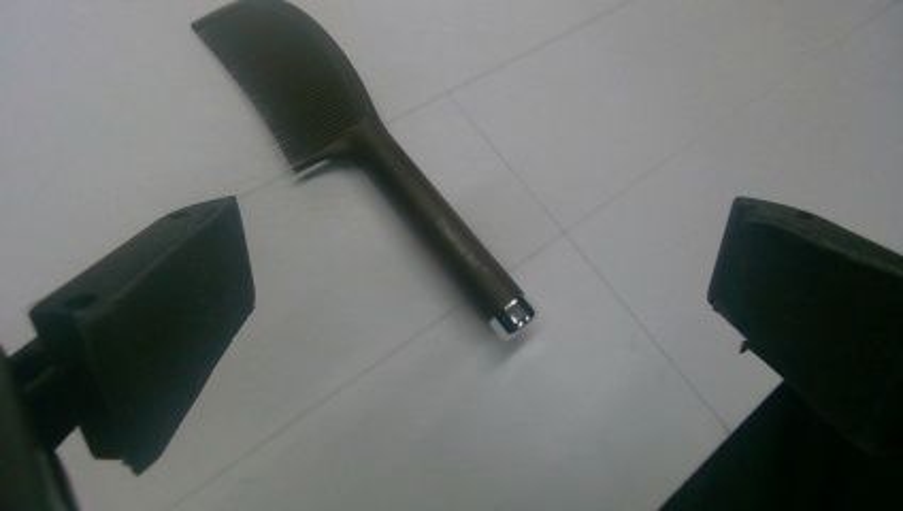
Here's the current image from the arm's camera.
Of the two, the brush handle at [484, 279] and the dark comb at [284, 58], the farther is the dark comb.
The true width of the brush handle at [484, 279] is 1.7 cm.
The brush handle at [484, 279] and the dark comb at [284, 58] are 14.8 cm apart.
